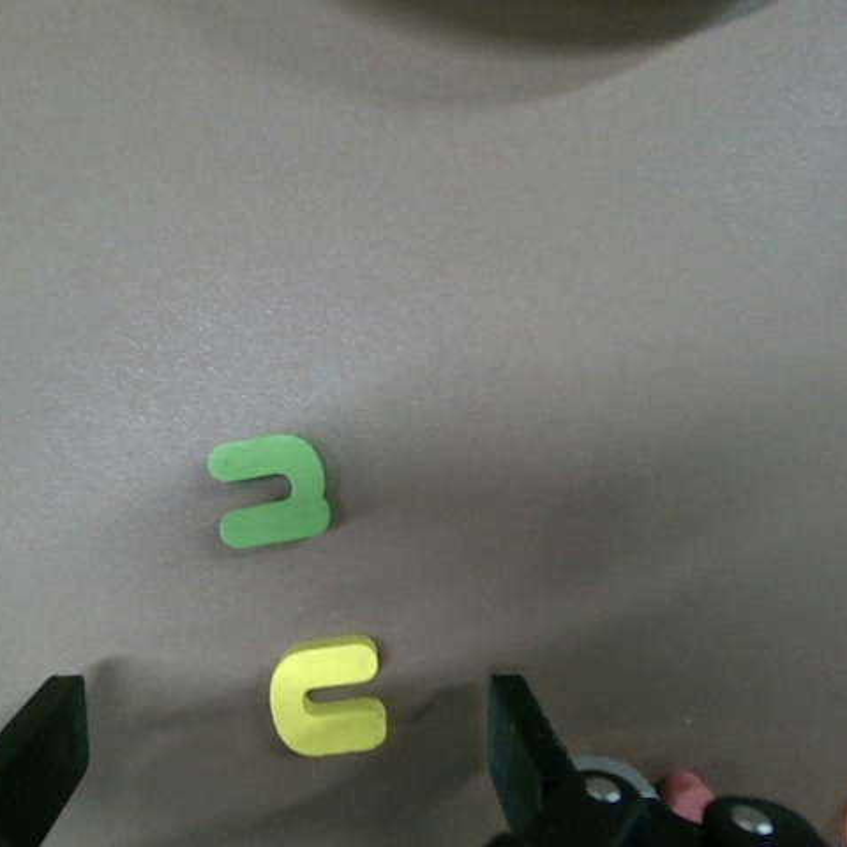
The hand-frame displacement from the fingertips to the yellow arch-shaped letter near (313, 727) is 6 mm to the right, 0 mm down and 17 mm back.
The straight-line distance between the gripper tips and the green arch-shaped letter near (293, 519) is 46 mm.
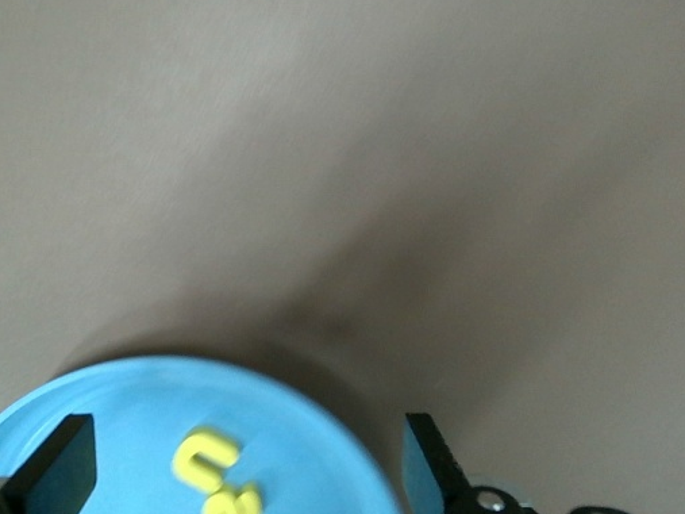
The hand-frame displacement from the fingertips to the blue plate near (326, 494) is 28 mm to the right, 56 mm down and 52 mm forward.
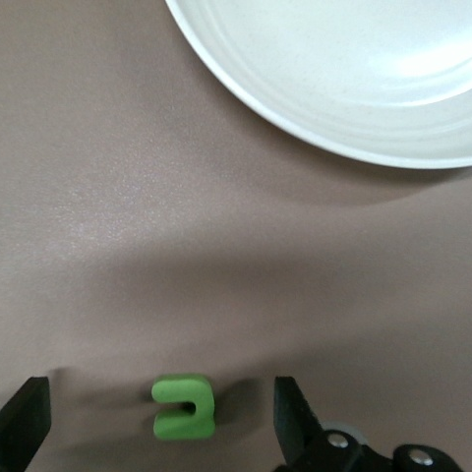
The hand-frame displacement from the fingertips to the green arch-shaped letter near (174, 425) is 6 mm to the right, 9 mm down and 17 mm back.
